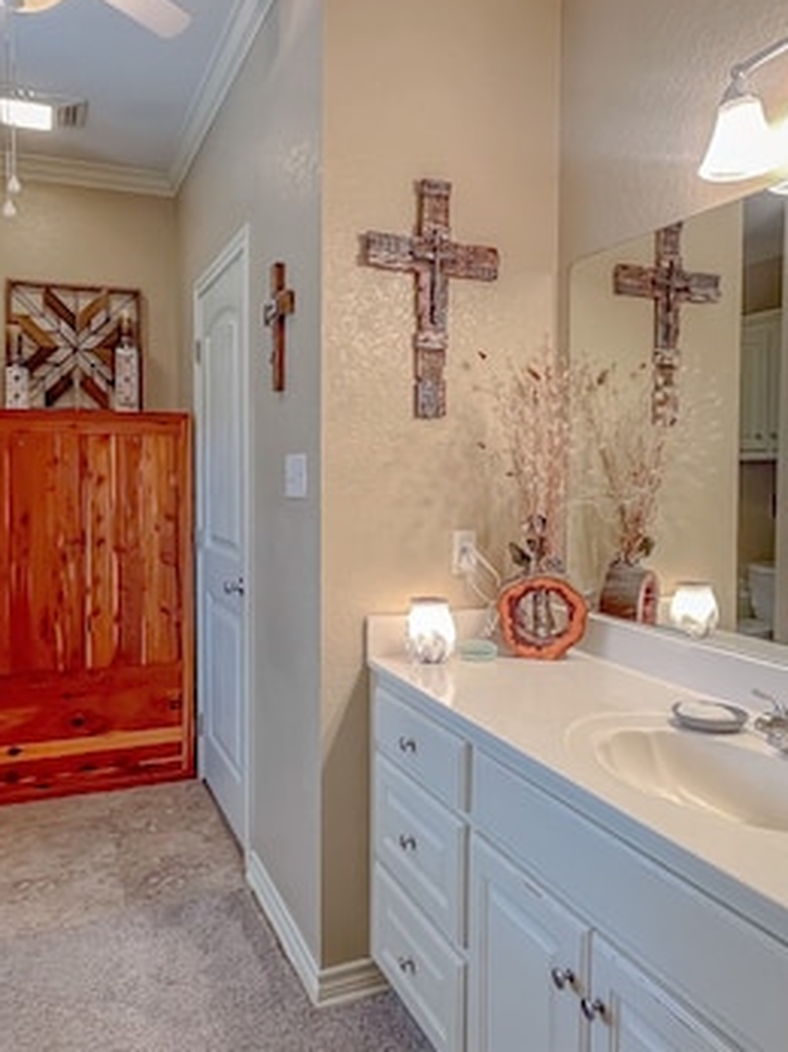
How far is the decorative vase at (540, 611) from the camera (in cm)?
199.6
